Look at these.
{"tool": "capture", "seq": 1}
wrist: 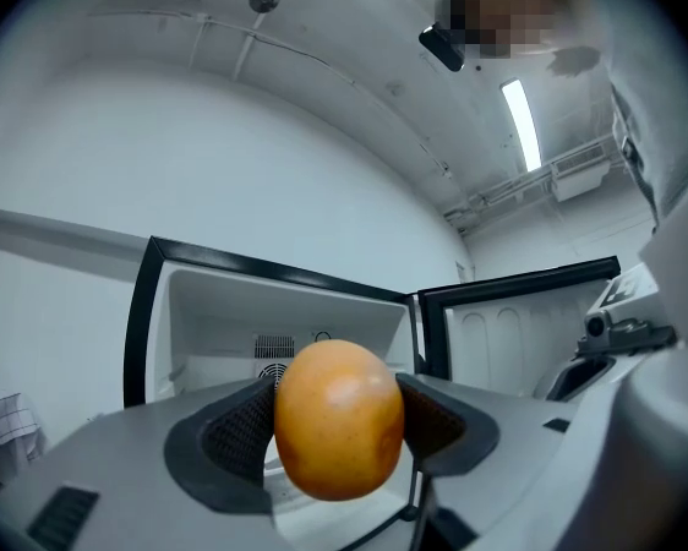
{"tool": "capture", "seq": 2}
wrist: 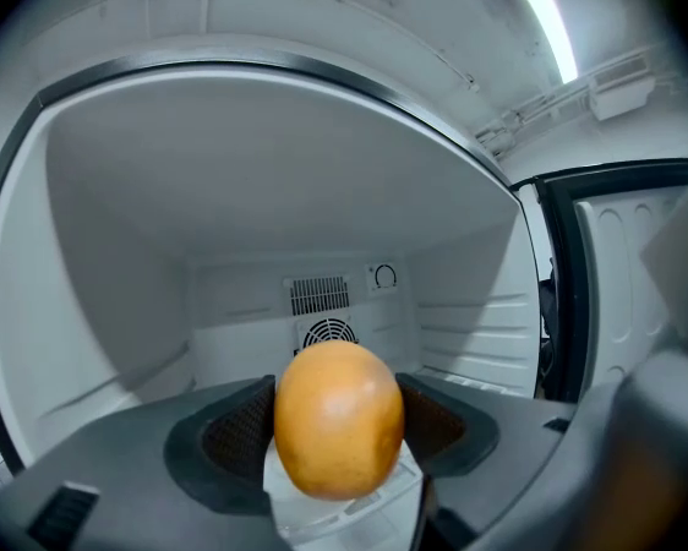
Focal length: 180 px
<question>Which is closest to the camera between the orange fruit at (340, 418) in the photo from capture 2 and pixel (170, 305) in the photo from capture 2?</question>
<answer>That's the orange fruit at (340, 418) in the photo from capture 2.</answer>
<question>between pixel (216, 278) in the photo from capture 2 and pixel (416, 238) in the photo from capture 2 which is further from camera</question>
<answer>That's pixel (416, 238) in the photo from capture 2.</answer>
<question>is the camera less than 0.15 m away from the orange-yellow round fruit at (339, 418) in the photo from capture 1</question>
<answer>Yes</answer>
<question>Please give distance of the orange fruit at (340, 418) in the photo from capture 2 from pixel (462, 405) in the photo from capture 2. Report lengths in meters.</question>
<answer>About 0.044 m apart.</answer>
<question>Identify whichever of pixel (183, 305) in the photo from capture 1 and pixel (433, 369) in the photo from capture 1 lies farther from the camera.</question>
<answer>Pixel (433, 369) in the photo from capture 1 sits farther back.</answer>
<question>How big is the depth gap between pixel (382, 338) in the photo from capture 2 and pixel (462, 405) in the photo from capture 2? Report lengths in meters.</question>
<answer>Depth difference is 0.252 m.</answer>
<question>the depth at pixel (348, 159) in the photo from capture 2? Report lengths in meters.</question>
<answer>Its depth is about 0.089 m.</answer>
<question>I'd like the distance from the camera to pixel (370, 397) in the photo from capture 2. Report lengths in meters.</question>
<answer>0.065 m from the camera.</answer>
